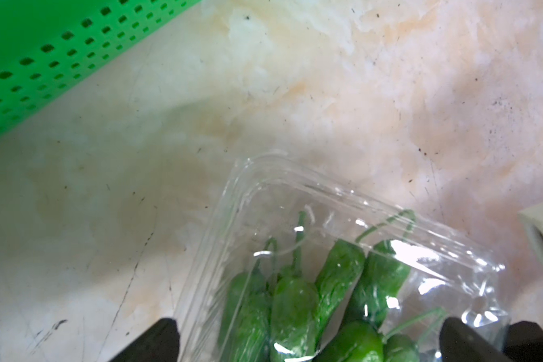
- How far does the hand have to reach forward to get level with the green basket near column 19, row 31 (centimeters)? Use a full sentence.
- For the fingertips to be even with the green basket near column 19, row 31, the arm must advance 2.0 centimeters.
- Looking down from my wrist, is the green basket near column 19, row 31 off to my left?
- yes
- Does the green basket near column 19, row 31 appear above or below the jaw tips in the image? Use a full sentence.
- The green basket near column 19, row 31 appears above the jaw tips in the image.
